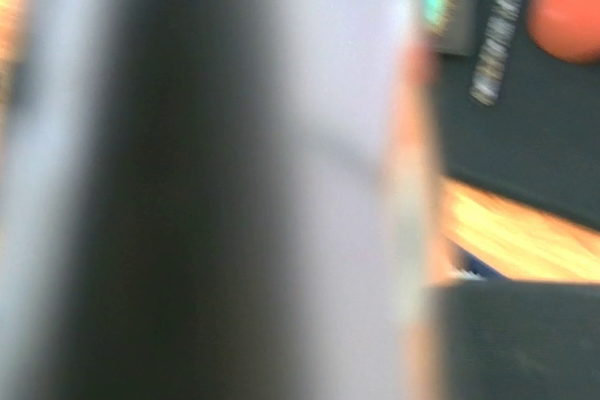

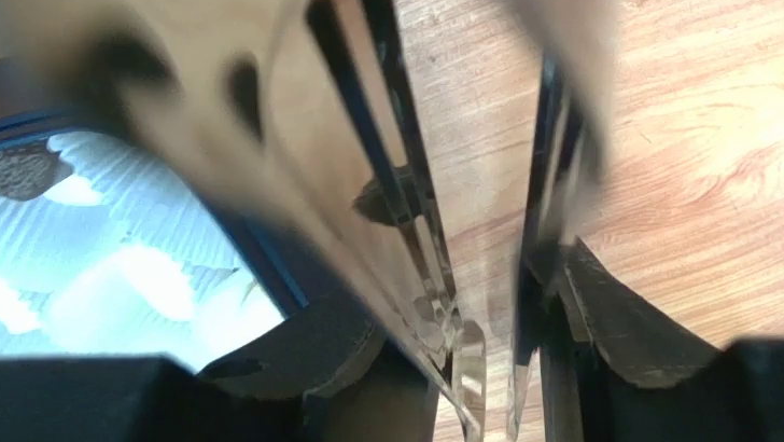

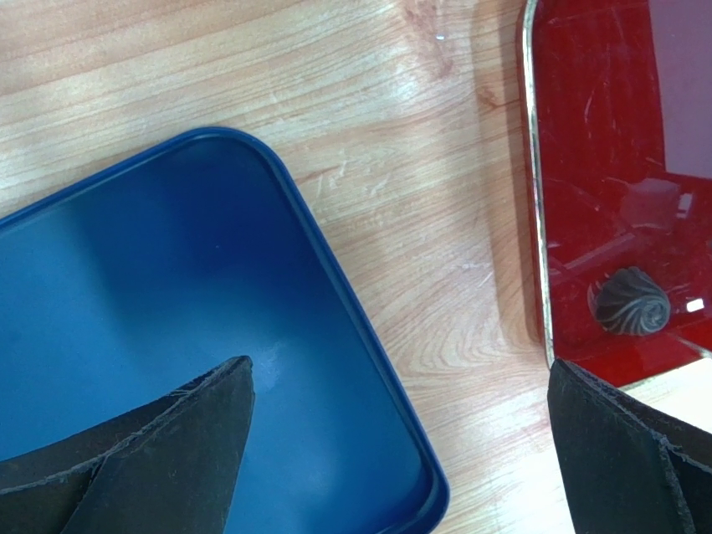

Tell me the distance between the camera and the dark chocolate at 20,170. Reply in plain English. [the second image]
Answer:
The range from the camera to the dark chocolate at 20,170 is 21.6 centimetres.
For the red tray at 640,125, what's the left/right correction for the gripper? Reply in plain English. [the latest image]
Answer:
The lateral offset of the red tray at 640,125 from the gripper fingertips is 9.1 centimetres to the right.
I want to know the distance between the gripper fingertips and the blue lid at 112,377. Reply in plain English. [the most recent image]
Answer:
Distance from the fingertips to the blue lid at 112,377: 10.5 centimetres.
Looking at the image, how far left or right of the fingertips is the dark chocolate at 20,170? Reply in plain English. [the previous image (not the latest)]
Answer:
The side offset from the fingertips to the dark chocolate at 20,170 works out to 14.5 centimetres to the left.
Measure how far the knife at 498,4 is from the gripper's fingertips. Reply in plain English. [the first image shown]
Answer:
The distance separating the knife at 498,4 from the fingertips is 42.3 centimetres.
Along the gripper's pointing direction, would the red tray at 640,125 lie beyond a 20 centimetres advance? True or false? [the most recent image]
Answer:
False
